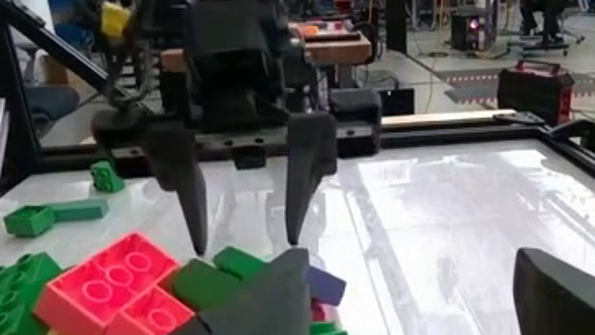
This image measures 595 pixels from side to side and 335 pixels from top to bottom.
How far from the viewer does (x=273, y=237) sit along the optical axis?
52.9 cm

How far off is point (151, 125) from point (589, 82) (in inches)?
149.83

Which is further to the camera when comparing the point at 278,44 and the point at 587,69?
the point at 587,69

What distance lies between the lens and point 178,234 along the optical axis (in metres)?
0.56

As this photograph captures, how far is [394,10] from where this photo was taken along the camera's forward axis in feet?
10.50

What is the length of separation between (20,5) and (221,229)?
1.316ft

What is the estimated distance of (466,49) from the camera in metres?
4.46

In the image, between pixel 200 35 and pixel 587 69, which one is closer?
pixel 200 35

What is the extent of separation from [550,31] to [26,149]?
4360mm

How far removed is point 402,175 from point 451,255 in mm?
209

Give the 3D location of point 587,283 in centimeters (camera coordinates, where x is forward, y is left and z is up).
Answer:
(8.2, -4.7, -1.9)

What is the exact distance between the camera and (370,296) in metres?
0.41

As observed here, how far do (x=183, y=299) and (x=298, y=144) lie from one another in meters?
0.11

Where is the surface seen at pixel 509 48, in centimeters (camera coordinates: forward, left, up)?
(438.6, -177.1, 99.9)

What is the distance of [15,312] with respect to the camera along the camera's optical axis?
0.892 ft

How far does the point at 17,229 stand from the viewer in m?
0.58

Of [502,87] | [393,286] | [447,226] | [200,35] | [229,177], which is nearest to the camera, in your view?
[200,35]

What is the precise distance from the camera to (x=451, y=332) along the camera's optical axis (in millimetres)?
362

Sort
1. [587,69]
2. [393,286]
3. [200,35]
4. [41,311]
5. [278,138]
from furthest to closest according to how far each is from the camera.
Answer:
1. [587,69]
2. [393,286]
3. [278,138]
4. [200,35]
5. [41,311]

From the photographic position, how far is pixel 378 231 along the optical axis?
20.67 inches

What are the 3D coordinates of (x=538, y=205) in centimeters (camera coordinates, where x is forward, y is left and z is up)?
(54.8, -25.6, -4.0)

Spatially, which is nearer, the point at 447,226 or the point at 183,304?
the point at 183,304

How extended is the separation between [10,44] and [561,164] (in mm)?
706
